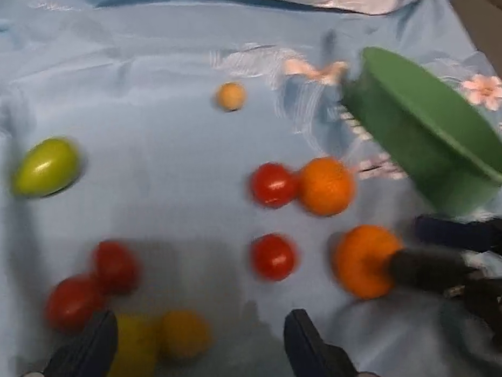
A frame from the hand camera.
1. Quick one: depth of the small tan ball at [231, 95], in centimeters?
Maybe 28 centimeters.
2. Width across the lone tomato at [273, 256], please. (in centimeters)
About 3 centimeters across.
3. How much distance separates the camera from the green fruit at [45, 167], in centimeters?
18 centimeters.
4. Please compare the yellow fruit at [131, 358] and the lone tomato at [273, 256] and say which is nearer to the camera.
The yellow fruit is closest.
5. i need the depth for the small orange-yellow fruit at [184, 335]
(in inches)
The small orange-yellow fruit at [184, 335] sits about 6 inches away.
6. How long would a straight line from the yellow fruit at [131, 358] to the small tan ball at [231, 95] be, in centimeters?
~24 centimeters
